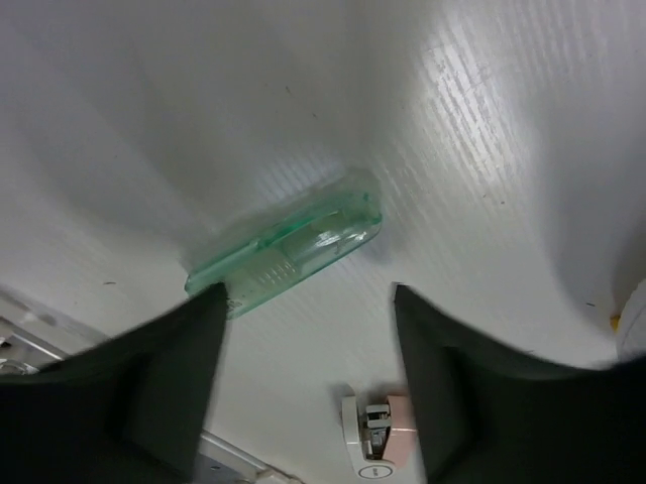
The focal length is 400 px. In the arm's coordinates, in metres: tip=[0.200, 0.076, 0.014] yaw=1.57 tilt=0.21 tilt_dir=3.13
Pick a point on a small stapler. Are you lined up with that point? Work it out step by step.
Small stapler: at (383, 444)
Spot straight below the gripper: (309, 283)
Offset right in the picture ≈ 0.039 m
Offset up in the picture ≈ -0.125 m
Picture right, in the arm's axes = (cos(yaw), sin(yaw)) = (cos(1.57), sin(1.57)) = (0.001, 1.000)
Picture up, in the arm's axes = (-sin(yaw), cos(yaw)) = (-1.000, 0.001)
Move = offset right * picture right + offset up * picture up = 0.039 * (0.001, 1.000) + (-0.125) * (-1.000, 0.001) = (0.125, 0.039) m
Goal = tip + move = (0.200, 0.076) + (0.125, 0.039) = (0.325, 0.115) m
Length of the move = sqrt(0.125^2 + 0.039^2) = 0.131 m
Lined up (within 0.02 m)? 0.131 >= 0.02, so no
